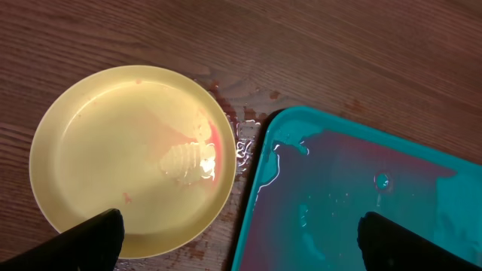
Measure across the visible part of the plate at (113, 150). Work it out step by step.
True size ≈ 19.1 cm
Opposite edges: (41, 120), (227, 198)
Size in pixels = √((227 − 41)² + (198 − 120)²) = 202 px
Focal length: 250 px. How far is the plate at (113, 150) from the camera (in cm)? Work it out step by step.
Depth = focal length × true size ÷ size in pixels = 250 × 19.1 ÷ 202 = 23.6 cm
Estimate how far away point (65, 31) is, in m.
0.25
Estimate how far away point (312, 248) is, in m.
0.30
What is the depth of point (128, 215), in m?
0.25
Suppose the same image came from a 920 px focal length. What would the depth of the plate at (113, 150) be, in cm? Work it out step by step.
Depth = focal length × true size ÷ size in pixels = 920 × 19.1 ÷ 202 = 87.0 cm
